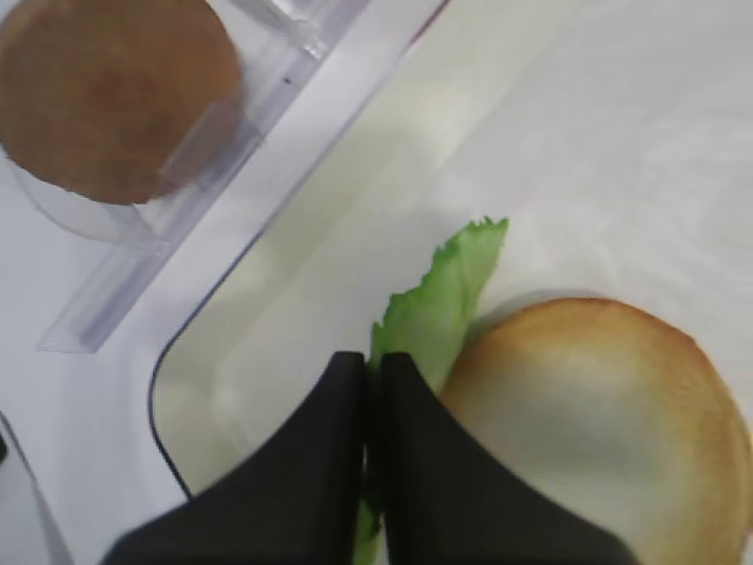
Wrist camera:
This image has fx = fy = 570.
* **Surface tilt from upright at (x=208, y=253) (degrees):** 90 degrees
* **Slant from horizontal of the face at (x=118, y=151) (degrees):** 83 degrees
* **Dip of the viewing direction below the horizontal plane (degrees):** 62 degrees
